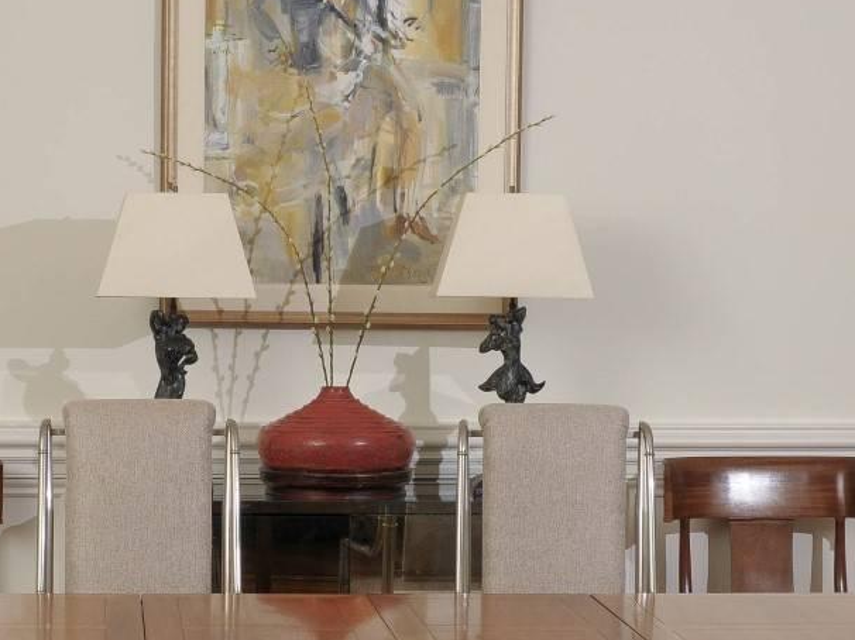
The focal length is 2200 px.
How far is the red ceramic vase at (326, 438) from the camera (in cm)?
525.0
